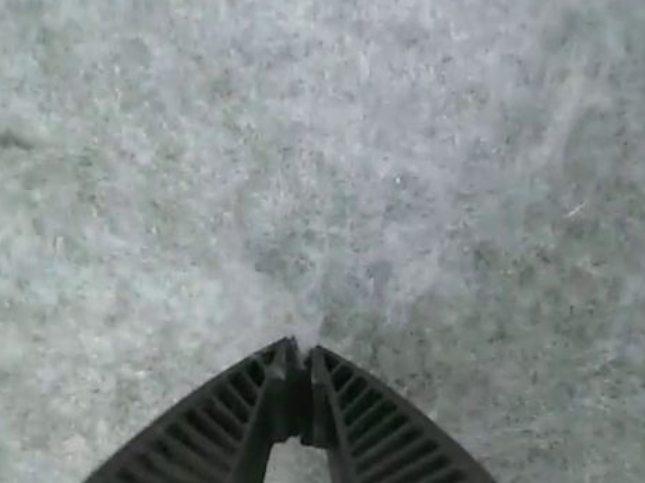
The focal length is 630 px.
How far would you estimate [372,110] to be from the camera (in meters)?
0.15

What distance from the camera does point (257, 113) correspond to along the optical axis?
0.15m

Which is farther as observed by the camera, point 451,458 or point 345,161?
point 345,161

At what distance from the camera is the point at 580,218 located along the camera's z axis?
0.14m

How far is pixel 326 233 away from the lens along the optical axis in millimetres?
143

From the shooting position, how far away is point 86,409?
13.9 cm

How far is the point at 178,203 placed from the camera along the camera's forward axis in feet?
0.47

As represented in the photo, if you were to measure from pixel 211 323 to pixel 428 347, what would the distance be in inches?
1.90

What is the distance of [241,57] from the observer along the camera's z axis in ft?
0.49

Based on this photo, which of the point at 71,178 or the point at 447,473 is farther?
the point at 71,178

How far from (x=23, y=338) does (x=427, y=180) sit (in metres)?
0.10

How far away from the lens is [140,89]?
0.487 ft

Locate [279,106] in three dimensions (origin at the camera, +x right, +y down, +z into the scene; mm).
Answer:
(-10, -31, 147)

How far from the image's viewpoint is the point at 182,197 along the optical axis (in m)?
0.14

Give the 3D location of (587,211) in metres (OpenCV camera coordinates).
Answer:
(0.060, -0.007, 0.142)

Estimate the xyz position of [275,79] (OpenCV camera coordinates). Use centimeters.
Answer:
(-1.1, -3.7, 14.8)

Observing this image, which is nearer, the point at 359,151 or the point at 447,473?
the point at 447,473

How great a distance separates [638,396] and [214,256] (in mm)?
99

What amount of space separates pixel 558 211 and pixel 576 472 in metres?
0.06

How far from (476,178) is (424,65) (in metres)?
0.03

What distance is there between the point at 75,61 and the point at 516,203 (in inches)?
4.16
